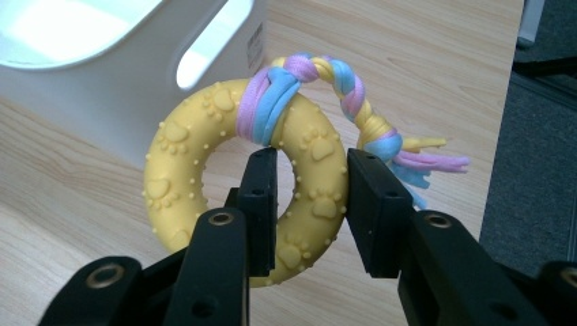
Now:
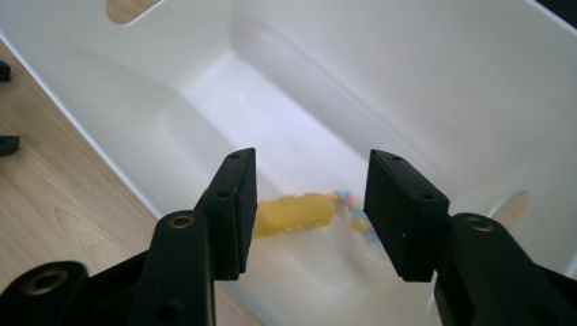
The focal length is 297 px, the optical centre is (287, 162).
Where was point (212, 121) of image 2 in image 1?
[44, 51]
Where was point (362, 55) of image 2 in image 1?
out of view
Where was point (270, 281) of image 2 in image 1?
[115, 170]
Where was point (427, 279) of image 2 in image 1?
on the gripper
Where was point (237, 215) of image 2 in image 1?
on the gripper
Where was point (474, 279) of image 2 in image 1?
on the gripper
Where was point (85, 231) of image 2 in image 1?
out of view
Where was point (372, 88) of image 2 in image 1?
out of view
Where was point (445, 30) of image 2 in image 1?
out of view
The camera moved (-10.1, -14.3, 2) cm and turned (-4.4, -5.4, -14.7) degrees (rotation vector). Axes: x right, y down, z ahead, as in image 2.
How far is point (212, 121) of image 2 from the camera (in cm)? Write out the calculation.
In image 1: (44, 51)
Lens distortion: small
With the camera's turn undone = (44, 51) rotated by (4.4, 5.4, 14.7) degrees = (116, -21)
Disparity in y = -21 - 121 = -142 px
Pixels from centre = -21 - 162 = -183 px
Depth = (focal length * move down - pixels from centre * move ahead) / disparity = (297 * (-14.3) - (-183) * 2) / (-142) = (-4247.1 - (-366)) / (-142) = -3881.1 / (-142) = 27.3 cm
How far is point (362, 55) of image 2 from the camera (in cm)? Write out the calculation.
In image 1: out of view, so can't triangulate
Depth: about 24.8 cm
